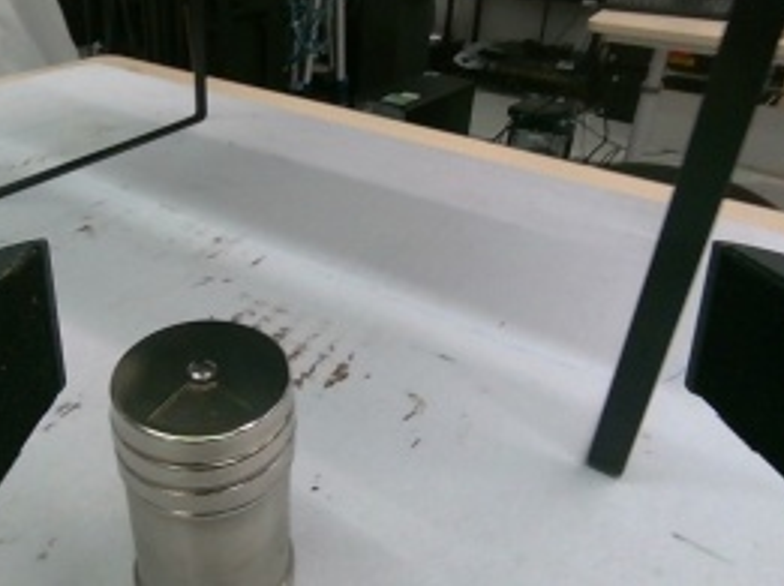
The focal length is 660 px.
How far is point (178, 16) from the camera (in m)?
1.476
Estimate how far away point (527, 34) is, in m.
3.183
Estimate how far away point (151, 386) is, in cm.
14.2
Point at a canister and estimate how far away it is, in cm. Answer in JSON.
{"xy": [202, 455], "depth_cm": 13.1}
